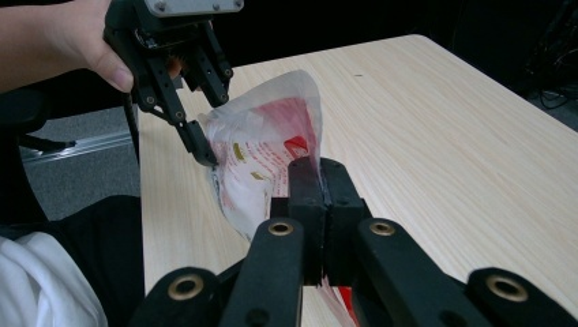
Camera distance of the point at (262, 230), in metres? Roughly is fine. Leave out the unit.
0.07

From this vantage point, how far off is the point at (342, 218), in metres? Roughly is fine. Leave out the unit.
0.08

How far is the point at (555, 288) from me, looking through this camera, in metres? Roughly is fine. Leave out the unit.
0.28

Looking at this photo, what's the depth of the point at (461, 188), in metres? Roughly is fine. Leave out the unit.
0.36

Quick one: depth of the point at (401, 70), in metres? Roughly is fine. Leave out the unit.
0.54

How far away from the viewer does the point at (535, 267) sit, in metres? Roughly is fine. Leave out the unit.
0.29

